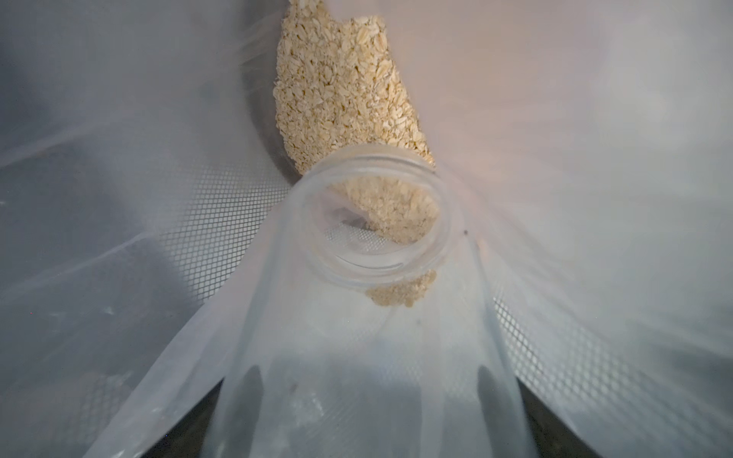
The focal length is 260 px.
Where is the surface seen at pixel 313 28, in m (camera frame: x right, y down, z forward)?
(-0.032, -0.112, 0.153)

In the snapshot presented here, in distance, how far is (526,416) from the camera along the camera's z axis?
2.46 inches

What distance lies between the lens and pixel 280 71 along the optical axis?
0.181 m

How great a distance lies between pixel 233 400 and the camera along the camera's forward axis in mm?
69

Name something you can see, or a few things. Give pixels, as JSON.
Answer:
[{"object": "open clear glass jar", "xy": [377, 222]}]

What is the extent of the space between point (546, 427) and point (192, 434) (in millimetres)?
92

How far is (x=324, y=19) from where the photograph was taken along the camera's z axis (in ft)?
0.489

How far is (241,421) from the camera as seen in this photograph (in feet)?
0.231

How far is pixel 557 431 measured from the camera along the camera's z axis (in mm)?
67

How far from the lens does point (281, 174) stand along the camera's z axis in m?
0.232

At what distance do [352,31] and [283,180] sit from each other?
4.69 inches

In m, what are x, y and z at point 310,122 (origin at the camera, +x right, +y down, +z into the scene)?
(-0.041, -0.073, 0.188)

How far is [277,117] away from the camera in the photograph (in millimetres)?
202
